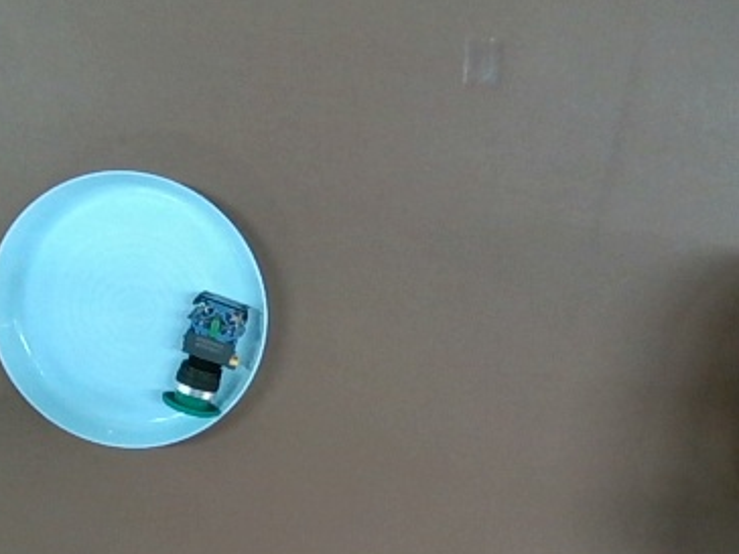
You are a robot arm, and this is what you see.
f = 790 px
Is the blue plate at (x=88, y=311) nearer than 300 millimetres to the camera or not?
No
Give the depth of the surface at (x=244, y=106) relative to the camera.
Close to 510 millimetres.
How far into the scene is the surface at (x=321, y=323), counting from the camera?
Roughly 527 millimetres from the viewpoint.
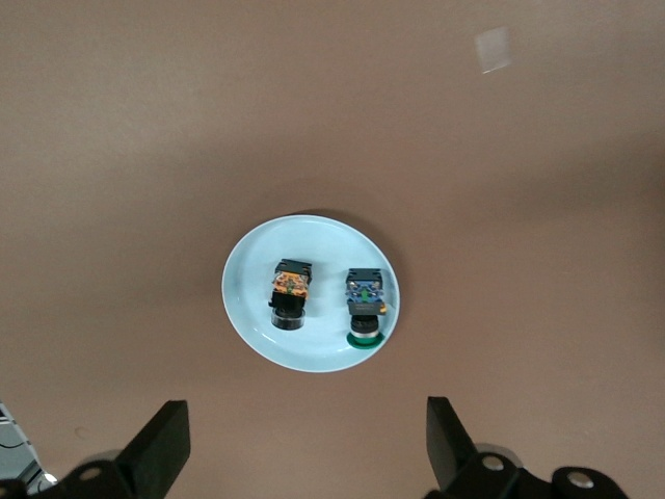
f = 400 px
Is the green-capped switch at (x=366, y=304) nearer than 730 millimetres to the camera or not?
Yes
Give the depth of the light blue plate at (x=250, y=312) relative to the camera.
Close to 442 millimetres.
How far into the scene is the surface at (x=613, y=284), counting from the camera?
Roughly 388 millimetres from the viewpoint.
